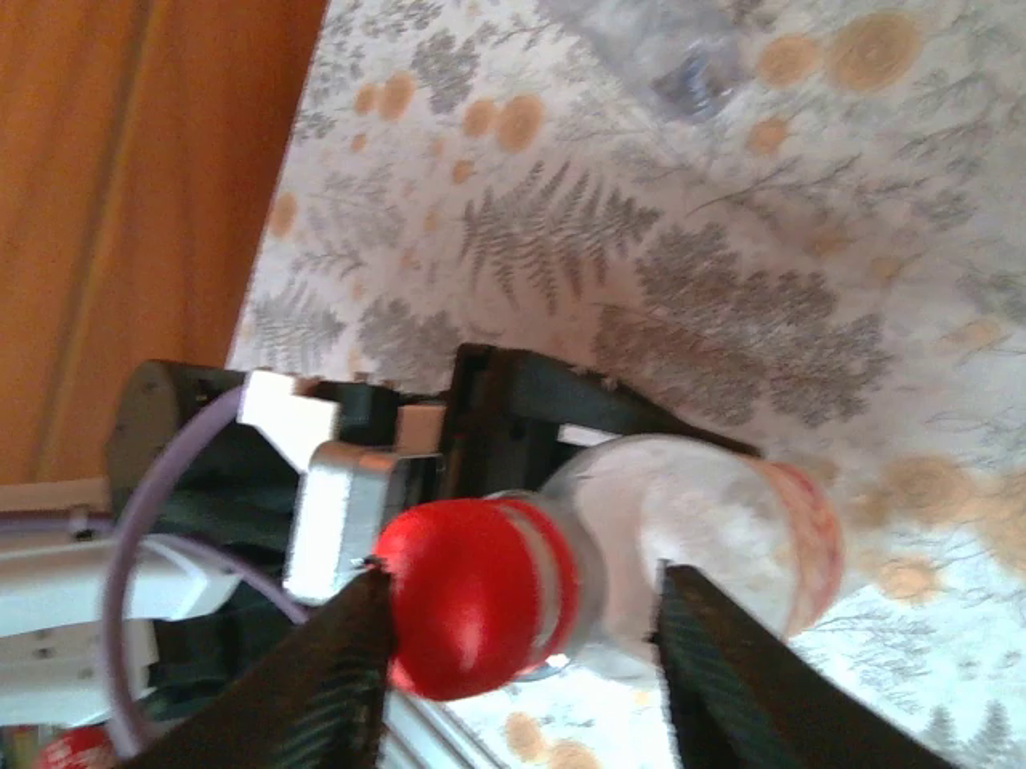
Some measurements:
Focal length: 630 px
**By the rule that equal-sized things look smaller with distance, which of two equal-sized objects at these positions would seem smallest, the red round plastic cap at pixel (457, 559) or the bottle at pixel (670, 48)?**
The bottle.

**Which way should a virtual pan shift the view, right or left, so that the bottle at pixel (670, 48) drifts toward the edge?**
Left.

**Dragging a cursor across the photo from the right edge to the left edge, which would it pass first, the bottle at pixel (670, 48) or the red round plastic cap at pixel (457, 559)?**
The bottle.

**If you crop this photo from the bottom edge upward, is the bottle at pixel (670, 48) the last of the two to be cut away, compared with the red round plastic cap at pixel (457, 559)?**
Yes.

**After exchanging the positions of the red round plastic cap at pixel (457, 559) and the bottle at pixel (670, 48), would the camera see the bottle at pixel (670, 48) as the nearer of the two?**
Yes.

